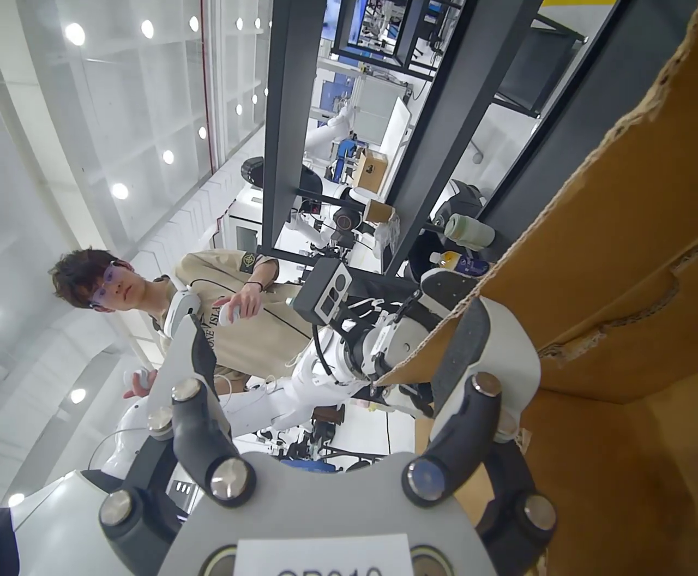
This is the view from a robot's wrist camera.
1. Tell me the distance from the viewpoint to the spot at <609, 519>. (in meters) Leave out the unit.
0.164
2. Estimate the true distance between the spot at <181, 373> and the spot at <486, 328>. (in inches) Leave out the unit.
3.9
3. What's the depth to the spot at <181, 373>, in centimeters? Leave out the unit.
8.7
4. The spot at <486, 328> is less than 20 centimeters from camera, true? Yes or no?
Yes
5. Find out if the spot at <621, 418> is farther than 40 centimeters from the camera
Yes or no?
No
